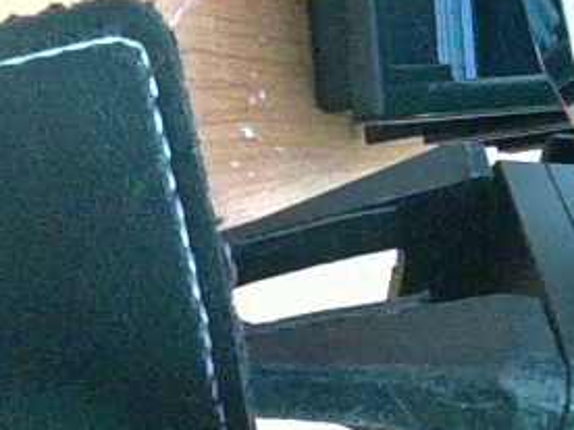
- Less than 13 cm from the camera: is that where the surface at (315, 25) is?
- No
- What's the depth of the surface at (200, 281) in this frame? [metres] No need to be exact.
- 0.08 m
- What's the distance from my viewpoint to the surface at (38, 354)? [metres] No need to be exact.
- 0.08 m
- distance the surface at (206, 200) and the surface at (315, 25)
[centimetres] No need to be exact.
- 20 cm
